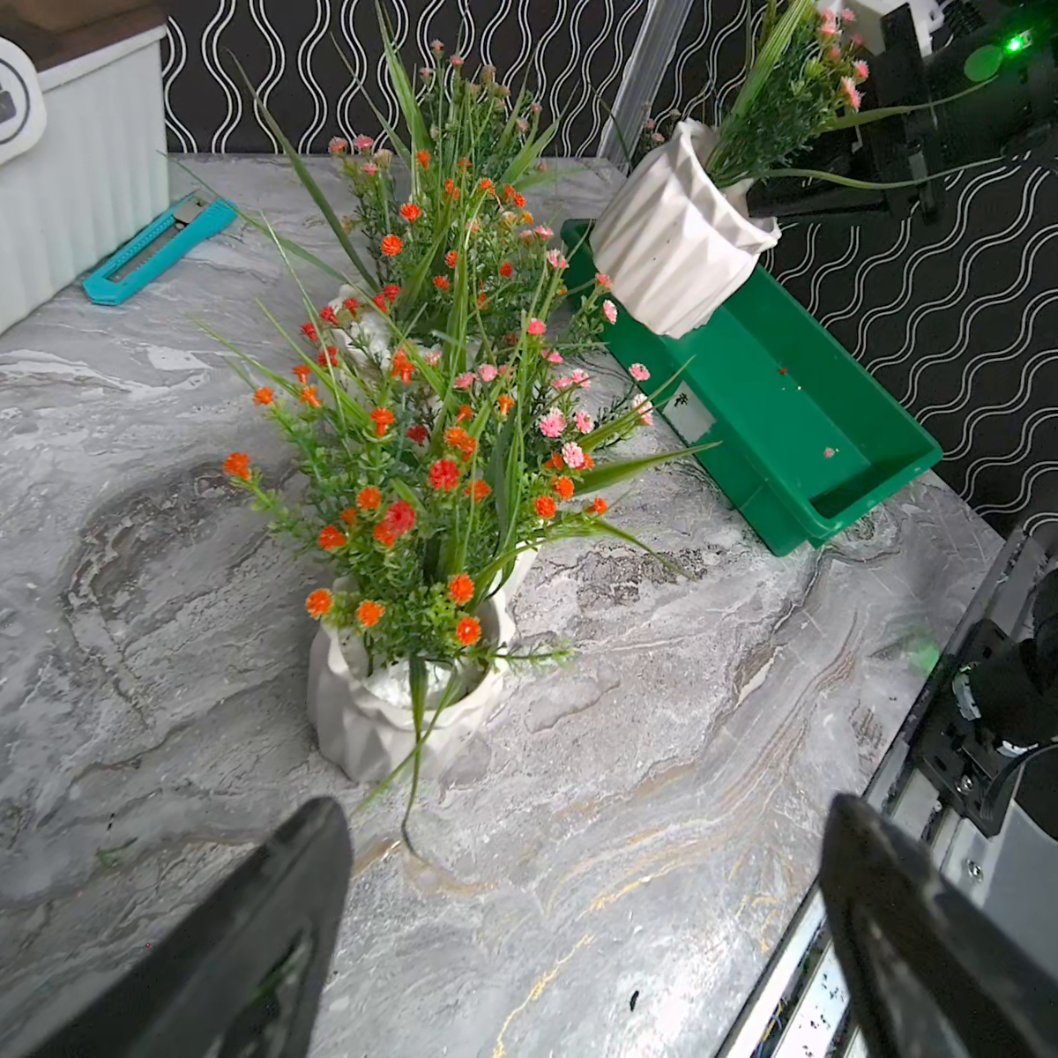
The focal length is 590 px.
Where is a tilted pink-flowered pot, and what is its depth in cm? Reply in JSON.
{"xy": [676, 242], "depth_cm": 32.1}
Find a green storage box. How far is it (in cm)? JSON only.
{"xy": [837, 430], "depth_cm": 66.1}
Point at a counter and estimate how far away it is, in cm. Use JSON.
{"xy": [30, 642], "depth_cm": 26.7}
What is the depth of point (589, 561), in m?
0.42
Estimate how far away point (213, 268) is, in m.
0.45
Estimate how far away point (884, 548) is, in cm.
57.3
